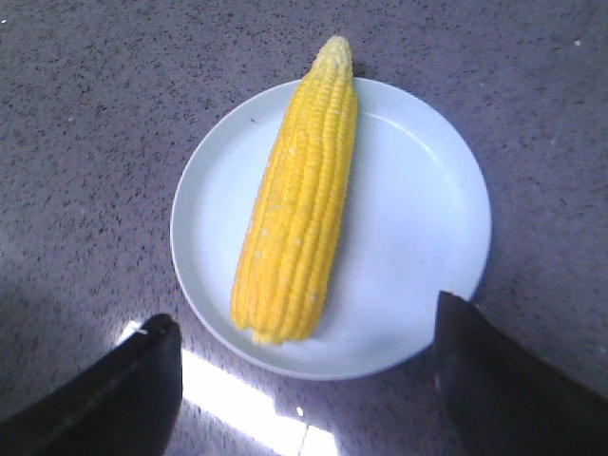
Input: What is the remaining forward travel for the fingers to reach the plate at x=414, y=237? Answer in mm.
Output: 162 mm
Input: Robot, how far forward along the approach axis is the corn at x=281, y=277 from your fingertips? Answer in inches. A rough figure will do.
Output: 4 in
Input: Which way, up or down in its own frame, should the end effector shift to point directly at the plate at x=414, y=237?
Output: down
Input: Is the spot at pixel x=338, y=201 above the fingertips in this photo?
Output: yes
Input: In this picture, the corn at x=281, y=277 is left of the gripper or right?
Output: left
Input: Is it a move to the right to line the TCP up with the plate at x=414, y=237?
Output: yes
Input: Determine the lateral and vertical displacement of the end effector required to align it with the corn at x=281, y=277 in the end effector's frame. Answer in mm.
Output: 14 mm left, then 41 mm down
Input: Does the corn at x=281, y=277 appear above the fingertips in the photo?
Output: yes
